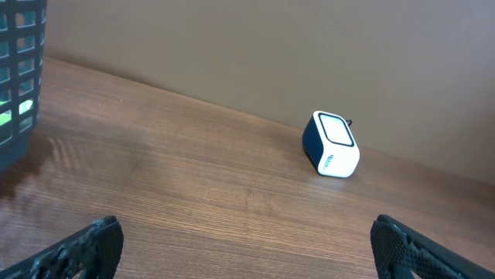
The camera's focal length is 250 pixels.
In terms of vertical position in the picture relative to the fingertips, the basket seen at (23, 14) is further up.
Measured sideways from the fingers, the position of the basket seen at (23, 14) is 20.6 centimeters to the left.
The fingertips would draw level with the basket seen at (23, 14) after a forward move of 18.5 centimeters.
